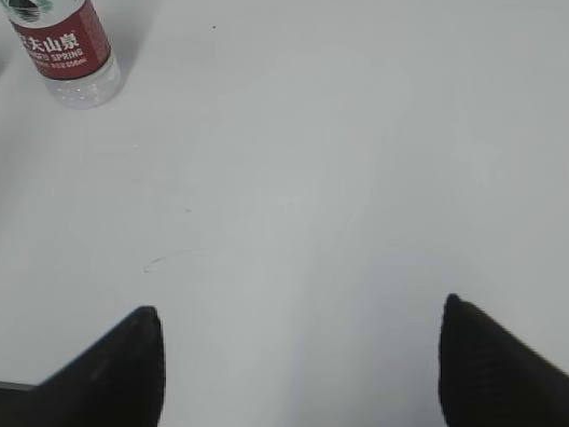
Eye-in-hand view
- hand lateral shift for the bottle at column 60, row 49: left: 176 millimeters
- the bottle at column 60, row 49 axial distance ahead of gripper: 331 millimeters
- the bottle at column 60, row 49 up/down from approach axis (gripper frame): up: 30 millimeters
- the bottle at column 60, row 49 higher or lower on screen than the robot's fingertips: higher
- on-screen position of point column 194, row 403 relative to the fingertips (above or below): below
